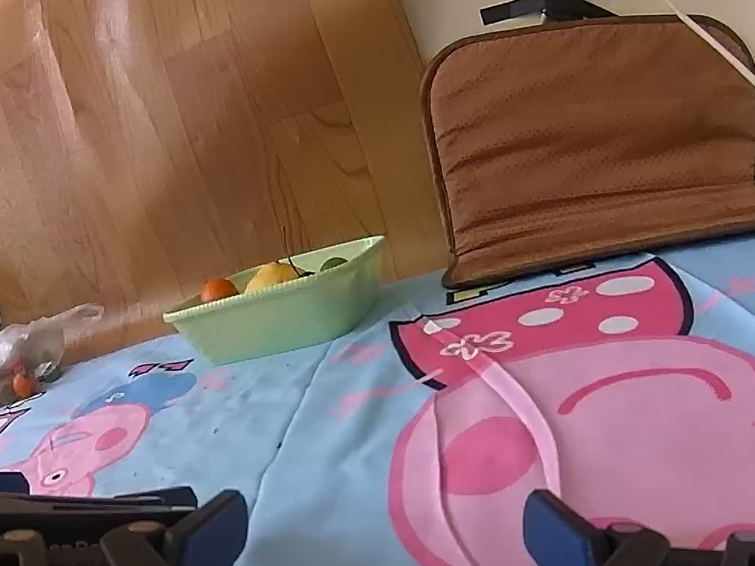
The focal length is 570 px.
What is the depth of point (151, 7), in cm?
51.1
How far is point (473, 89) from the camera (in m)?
0.519
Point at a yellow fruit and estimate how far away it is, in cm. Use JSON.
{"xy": [272, 275], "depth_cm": 43.2}
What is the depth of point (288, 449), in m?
0.279
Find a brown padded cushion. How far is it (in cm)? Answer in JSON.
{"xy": [591, 138], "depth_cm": 51.7}
